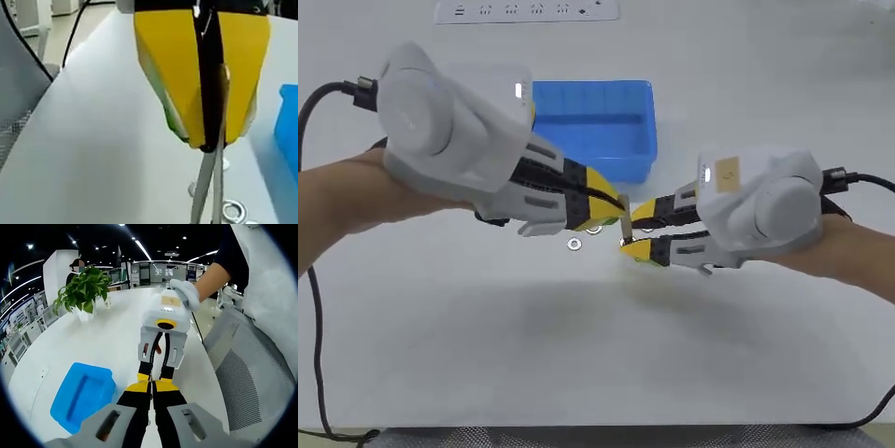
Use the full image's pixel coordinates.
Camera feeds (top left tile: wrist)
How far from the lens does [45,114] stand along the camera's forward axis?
0.26 meters

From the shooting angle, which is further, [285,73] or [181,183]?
[285,73]

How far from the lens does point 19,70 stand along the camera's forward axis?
27.5 cm

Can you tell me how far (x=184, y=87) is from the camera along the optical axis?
7.3 centimetres

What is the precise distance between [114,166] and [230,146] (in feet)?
0.34

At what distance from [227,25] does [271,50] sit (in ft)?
1.33

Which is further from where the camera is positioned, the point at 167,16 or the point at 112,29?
the point at 112,29

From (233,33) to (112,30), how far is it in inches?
18.29

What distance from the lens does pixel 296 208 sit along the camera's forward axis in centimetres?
14.6

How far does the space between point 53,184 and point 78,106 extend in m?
0.11

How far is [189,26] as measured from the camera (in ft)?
0.25

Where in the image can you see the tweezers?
(208, 180)

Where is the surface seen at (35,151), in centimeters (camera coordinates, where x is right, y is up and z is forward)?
(-11.1, -3.4, 21.0)

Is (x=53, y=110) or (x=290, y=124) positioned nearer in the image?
(x=290, y=124)

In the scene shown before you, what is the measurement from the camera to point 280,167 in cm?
18.1

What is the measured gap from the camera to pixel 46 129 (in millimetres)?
235

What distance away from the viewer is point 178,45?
0.246ft

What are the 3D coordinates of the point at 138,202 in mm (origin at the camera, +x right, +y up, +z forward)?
(-9, -64, 164)
